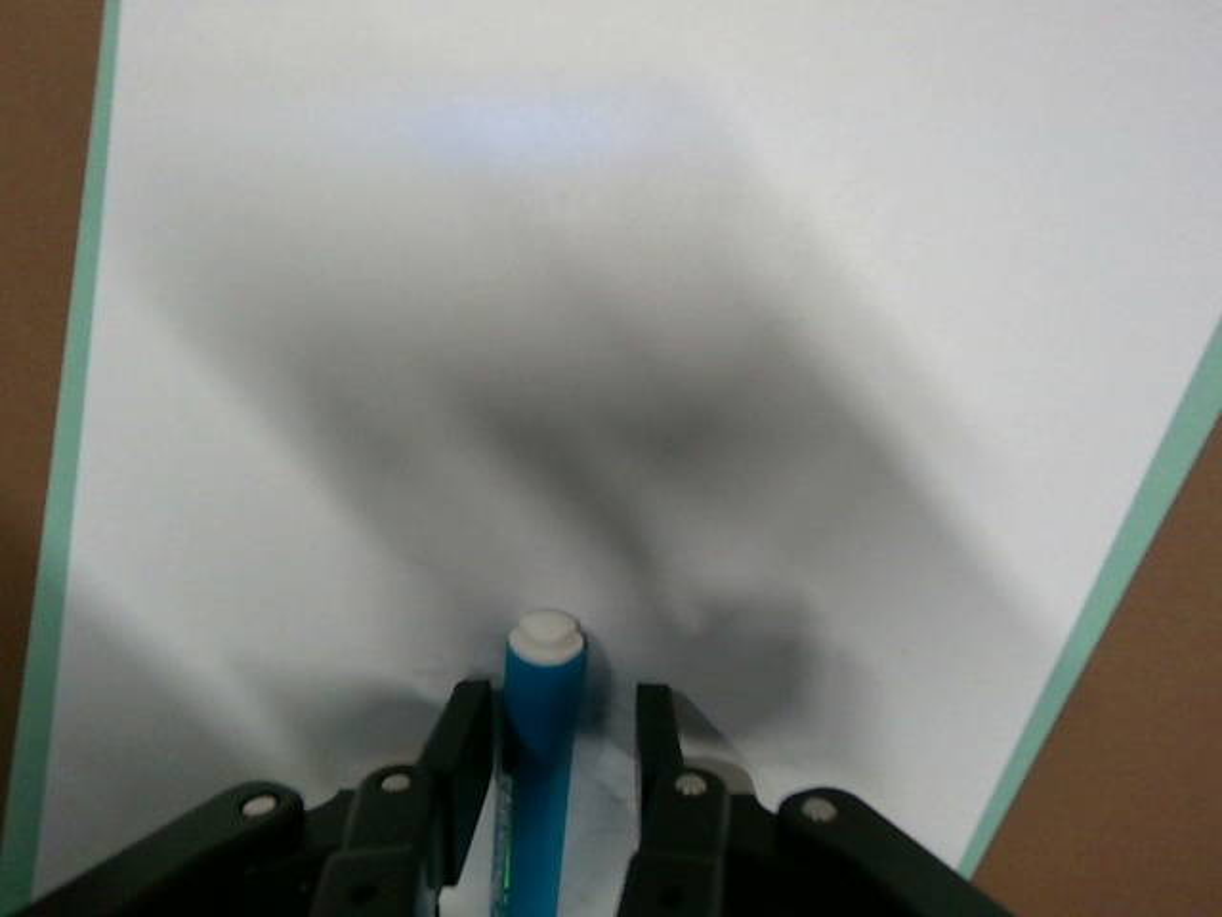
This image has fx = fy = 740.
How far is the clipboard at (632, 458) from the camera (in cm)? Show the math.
True size ≈ 22.7 cm
Edge pixels: (77, 458), (1180, 458)
Size in pixels = 1180 - 77 = 1103 px
Distance = focal length * true size / size in pixels = 740 * 22.7 / 1103 = 15.2 cm
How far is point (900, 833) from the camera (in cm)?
10.4
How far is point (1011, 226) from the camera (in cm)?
13.6
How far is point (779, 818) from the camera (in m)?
0.114
